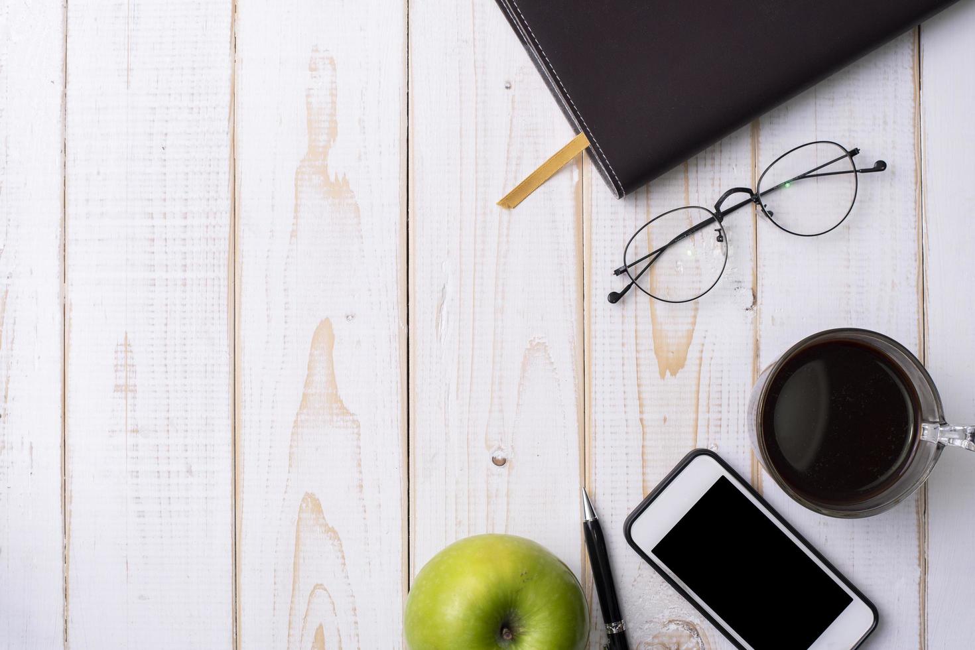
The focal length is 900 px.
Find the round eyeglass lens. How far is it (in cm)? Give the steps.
Position in the image: (678, 255)
Edge pixels: (631, 278), (723, 230)
Apparent size = sqrt((723 - 631)^2 + (278 - 230)^2) = 104 px
True size: about 5.1 cm
Depth = focal length * true size / apparent size = 900 * 5.1 / 104 = 44.1 cm
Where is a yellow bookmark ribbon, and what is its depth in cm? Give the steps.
Position in the image: (545, 172)
Edge pixels: (501, 207), (586, 137)
Apparent size = sqrt((586 - 501)^2 + (207 - 137)^2) = 110 px
True size: about 5.3 cm
Depth = focal length * true size / apparent size = 900 * 5.3 / 110 = 43.4 cm
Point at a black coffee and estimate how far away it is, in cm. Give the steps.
Position in the image: (840, 421)
Edge pixels: (838, 503), (842, 341)
Apparent size = sqrt((842 - 838)^2 + (503 - 341)^2) = 162 px
True size: about 7.2 cm
Depth = focal length * true size / apparent size = 900 * 7.2 / 162 = 40.0 cm
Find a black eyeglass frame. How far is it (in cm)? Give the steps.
Position in the image: (725, 213)
Edge pixels: (607, 296), (881, 160)
Apparent size = sqrt((881 - 607)^2 + (296 - 160)^2) = 306 px
True size: about 14.8 cm
Depth = focal length * true size / apparent size = 900 * 14.8 / 306 = 43.5 cm
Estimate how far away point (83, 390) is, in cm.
44.3
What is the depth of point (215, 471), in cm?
43.9
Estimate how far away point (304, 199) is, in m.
0.441
